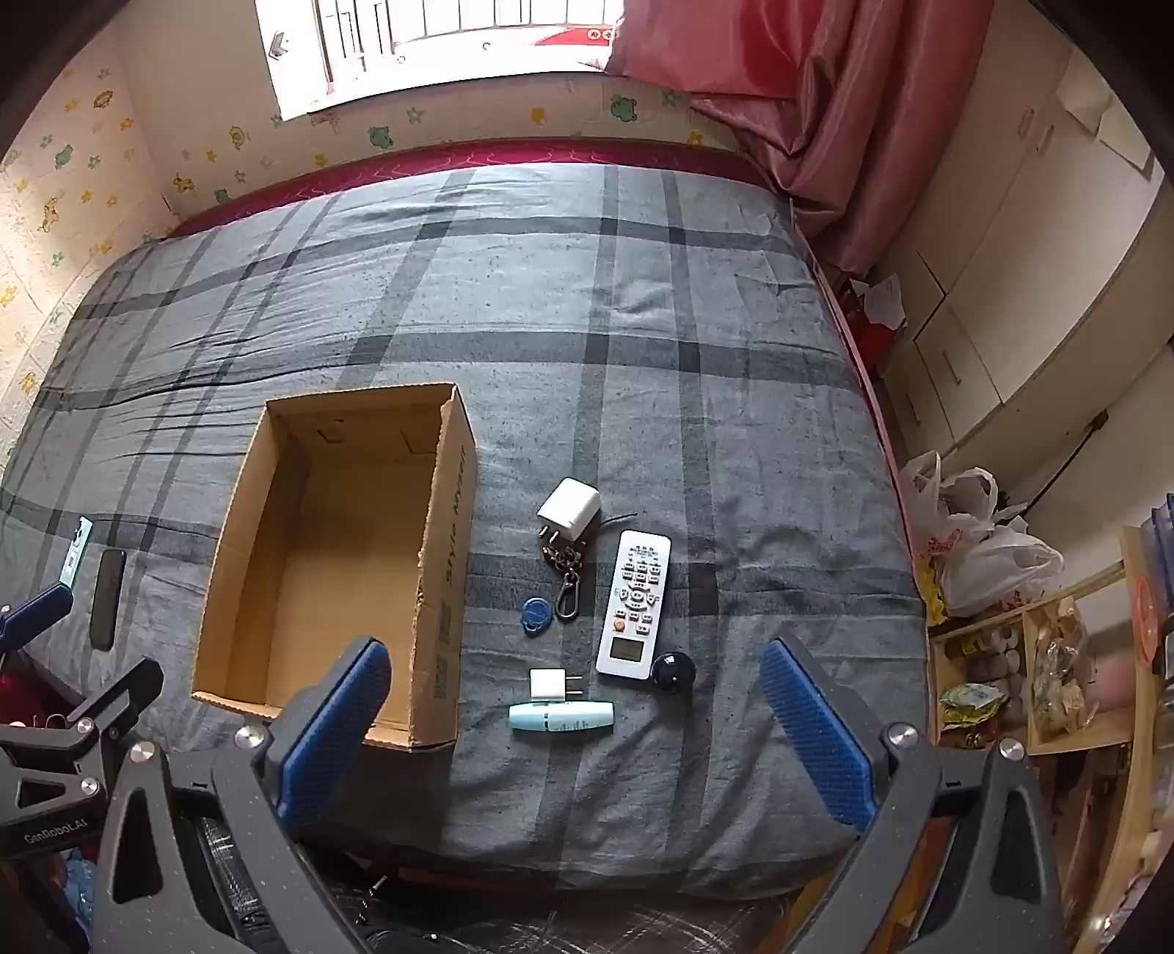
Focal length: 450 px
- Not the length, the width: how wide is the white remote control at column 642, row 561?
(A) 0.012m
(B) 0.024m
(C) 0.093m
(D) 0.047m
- (D)
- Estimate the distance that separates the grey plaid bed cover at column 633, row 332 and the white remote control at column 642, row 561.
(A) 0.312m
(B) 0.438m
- (A)
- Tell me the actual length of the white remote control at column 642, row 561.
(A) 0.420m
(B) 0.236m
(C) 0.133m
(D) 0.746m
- (C)
